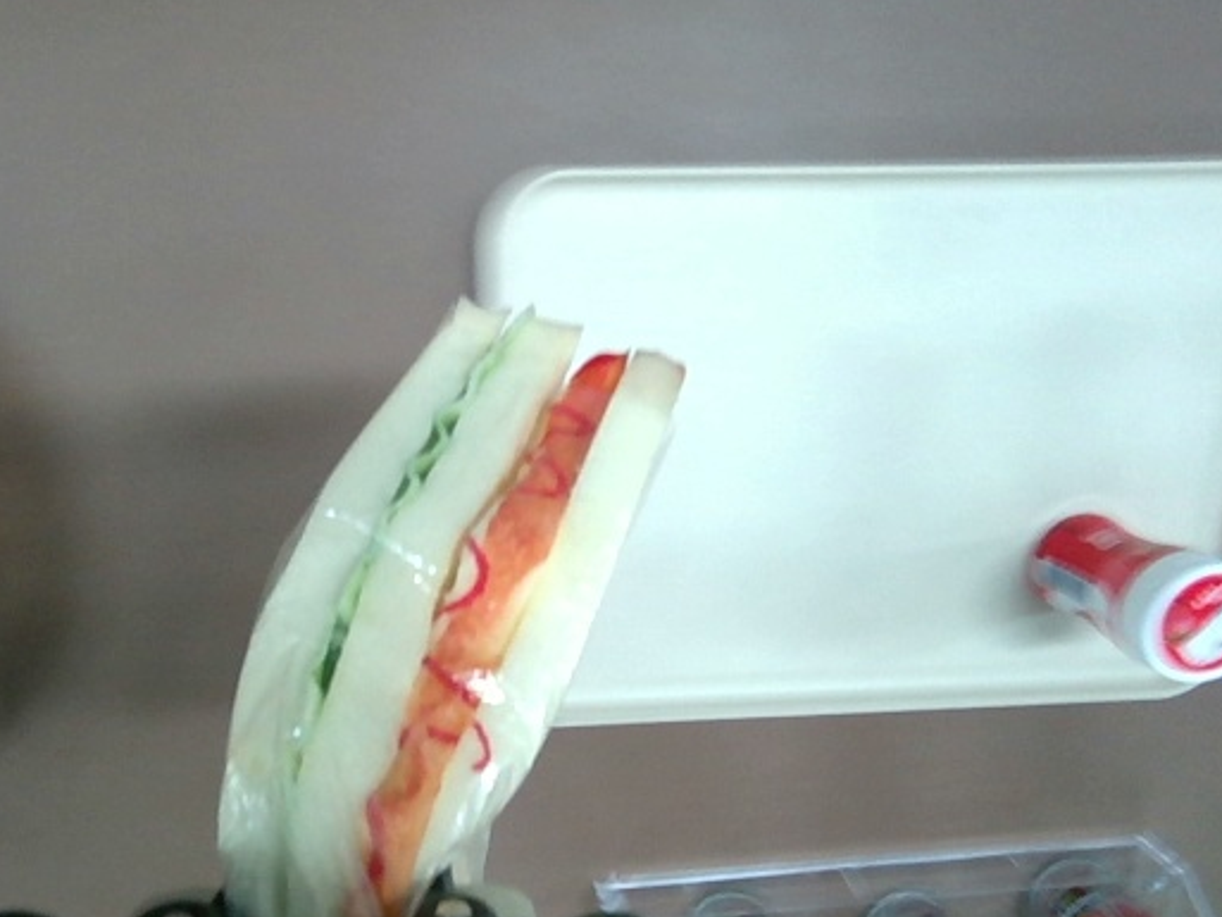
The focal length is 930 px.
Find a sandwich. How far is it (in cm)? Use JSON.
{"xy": [441, 634], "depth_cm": 13.5}
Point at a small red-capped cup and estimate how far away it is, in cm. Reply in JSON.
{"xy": [1139, 594], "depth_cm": 39.0}
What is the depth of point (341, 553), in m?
0.144
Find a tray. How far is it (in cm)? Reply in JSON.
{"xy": [861, 422], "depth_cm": 43.9}
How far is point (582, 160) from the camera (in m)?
0.407
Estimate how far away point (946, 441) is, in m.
0.443
